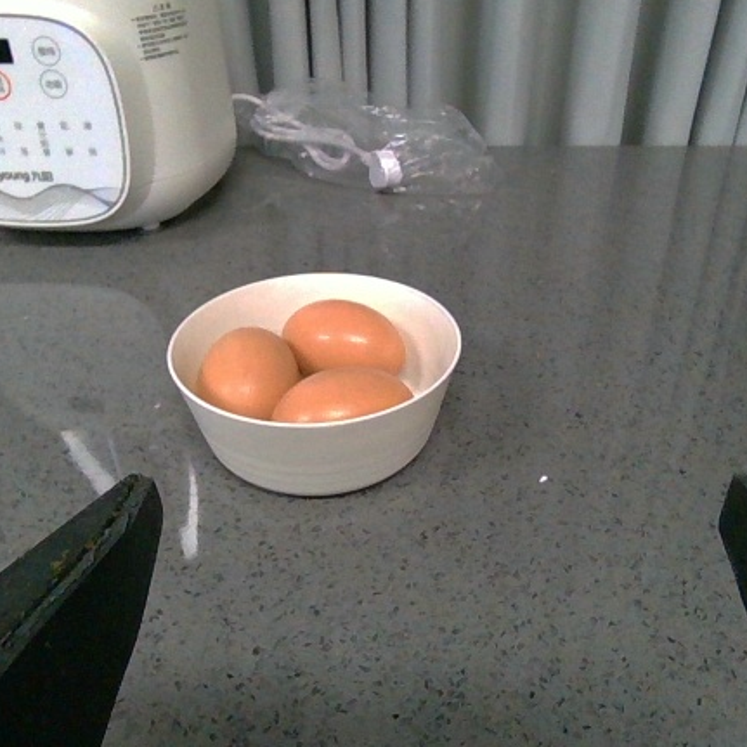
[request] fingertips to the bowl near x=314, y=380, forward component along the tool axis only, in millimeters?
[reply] Approx. 142 millimeters.
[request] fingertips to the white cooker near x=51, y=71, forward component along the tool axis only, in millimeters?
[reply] Approx. 356 millimeters.
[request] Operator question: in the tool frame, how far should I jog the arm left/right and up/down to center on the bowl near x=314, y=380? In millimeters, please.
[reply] 30 millimeters left / 74 millimeters down.
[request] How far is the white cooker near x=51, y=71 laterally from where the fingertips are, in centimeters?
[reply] 20.1 centimeters left.
